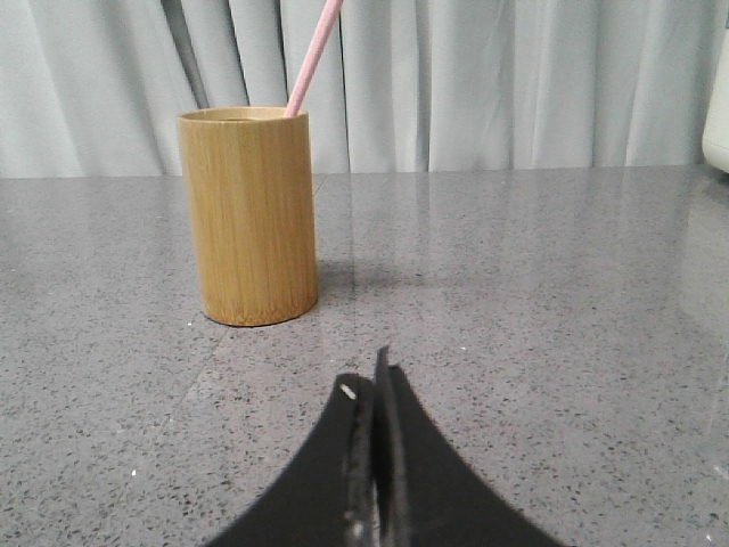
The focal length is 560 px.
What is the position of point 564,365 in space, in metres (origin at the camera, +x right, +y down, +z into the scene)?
(0.111, 0.057, 0.308)

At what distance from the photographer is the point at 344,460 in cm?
8.0

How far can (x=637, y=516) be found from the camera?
0.692 ft

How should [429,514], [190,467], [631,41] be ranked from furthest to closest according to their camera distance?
1. [631,41]
2. [190,467]
3. [429,514]

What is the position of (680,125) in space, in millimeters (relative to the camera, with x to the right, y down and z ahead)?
(402, -169, 712)

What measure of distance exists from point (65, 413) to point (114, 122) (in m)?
0.59

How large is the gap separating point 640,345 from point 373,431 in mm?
281

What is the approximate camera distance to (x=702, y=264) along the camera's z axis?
430mm

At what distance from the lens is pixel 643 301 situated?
0.38 meters

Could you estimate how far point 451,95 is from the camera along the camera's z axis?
2.352 feet

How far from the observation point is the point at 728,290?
0.39 metres

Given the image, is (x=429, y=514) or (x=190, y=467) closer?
(x=429, y=514)

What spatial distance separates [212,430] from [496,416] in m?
0.14

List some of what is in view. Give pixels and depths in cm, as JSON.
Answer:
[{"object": "chopstick", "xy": [312, 55], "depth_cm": 32.1}, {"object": "bamboo cylinder", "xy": [251, 214], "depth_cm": 33.7}]

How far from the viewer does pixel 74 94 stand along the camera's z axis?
765mm

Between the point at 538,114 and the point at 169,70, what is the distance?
1.558 ft

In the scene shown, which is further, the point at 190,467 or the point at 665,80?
the point at 665,80

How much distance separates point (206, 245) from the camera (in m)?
0.35
